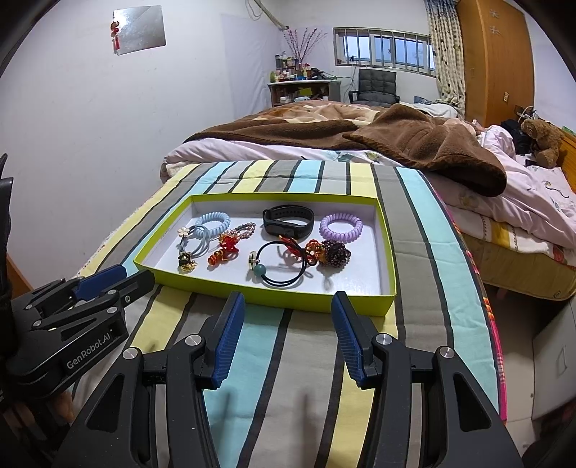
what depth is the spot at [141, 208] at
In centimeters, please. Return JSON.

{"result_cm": 38.1}

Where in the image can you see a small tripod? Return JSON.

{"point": null}

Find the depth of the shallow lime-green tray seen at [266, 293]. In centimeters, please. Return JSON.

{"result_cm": 18.4}

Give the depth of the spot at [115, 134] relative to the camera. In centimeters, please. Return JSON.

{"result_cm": 89.4}

